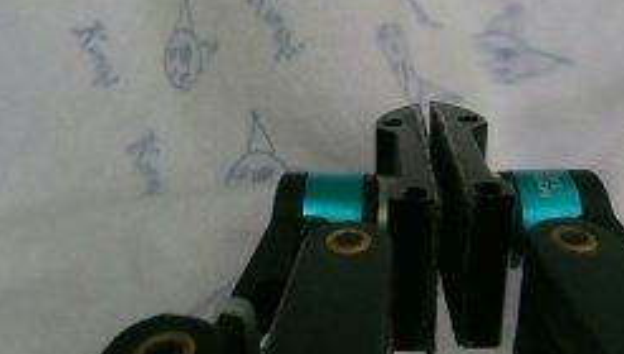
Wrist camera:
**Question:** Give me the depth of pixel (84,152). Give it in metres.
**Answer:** 0.181 metres

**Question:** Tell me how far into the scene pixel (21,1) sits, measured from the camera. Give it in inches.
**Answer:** 7.7 inches

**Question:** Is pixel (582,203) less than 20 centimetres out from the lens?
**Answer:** yes

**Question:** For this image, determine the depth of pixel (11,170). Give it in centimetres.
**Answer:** 18.1 centimetres

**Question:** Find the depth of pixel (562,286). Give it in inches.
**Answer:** 2.4 inches

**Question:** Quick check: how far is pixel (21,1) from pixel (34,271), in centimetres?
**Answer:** 9.5 centimetres

